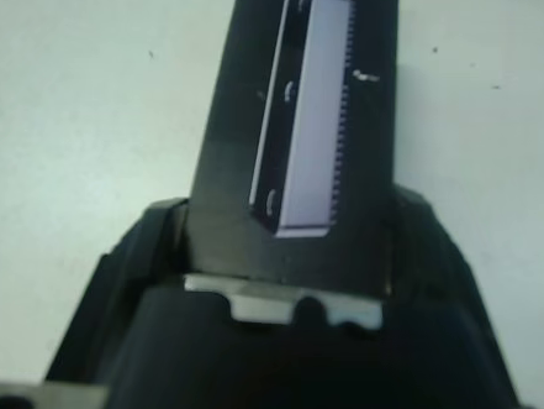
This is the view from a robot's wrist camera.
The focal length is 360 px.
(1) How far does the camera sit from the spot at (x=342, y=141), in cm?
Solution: 10.2 cm
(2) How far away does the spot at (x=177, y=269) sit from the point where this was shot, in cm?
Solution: 8.8 cm
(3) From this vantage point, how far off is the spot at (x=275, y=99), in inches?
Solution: 4.2 in
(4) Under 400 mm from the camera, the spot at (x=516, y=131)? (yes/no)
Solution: yes
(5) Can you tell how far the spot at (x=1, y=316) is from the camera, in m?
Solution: 0.135 m
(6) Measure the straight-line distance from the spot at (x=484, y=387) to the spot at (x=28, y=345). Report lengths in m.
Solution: 0.149 m
